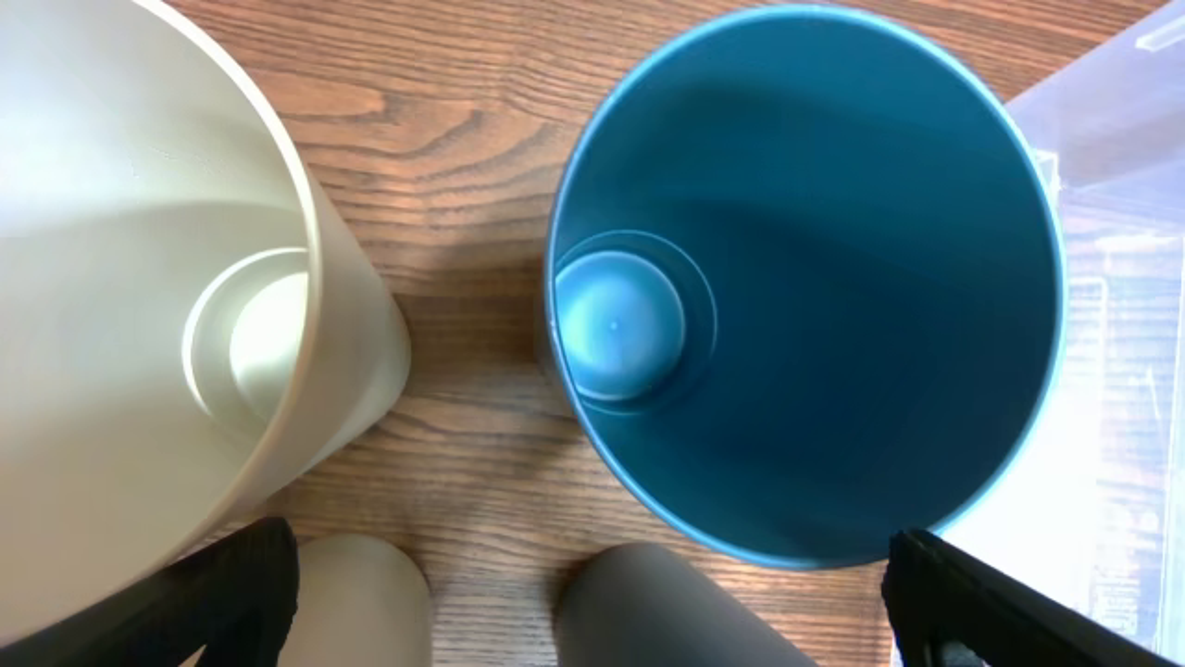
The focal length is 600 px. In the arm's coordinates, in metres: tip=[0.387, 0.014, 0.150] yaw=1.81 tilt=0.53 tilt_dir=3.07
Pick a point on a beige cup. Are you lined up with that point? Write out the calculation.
Beige cup: pixel (204, 332)
Where the gripper would land: (526, 433)
Gap right in the image ≈ -0.110 m
Gap up in the image ≈ 0.038 m
Image right, in the arm's axes = (cos(yaw), sin(yaw)) = (cos(1.81), sin(1.81)) = (-0.237, 0.972)
Image up, in the arm's axes = (-sin(yaw), cos(yaw)) = (-0.972, -0.237)
Move = gap right × image right + gap up × image up = -0.110 × (-0.237, 0.972) + 0.038 × (-0.972, -0.237) = (-0.011, -0.116) m
Goal = tip + move = (0.387, 0.014) + (-0.011, -0.116) = (0.376, -0.102) m
Length of the move = √((-0.011)² + (-0.116)²) = 0.117 m
Lined up (within 0.02 m)? 0.117 ≥ 0.02, so no
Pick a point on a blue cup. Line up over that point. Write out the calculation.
Blue cup: pixel (804, 286)
Where the gripper would land: (526, 433)
Gap right in the image ≈ 0.070 m
Gap up in the image ≈ 0.052 m
Image right, in the arm's axes = (cos(yaw), sin(yaw)) = (cos(1.81), sin(1.81)) = (-0.237, 0.972)
Image up, in the arm's axes = (-sin(yaw), cos(yaw)) = (-0.972, -0.237)
Move = gap right × image right + gap up × image up = 0.070 × (-0.237, 0.972) + 0.052 × (-0.972, -0.237) = (-0.067, 0.056) m
Goal = tip + move = (0.387, 0.014) + (-0.067, 0.056) = (0.320, 0.070) m
Length of the move = √((-0.067)² + 0.056²) = 0.087 m
Lined up before moving (within 0.02 m)? 0.087 ≥ 0.02, so no
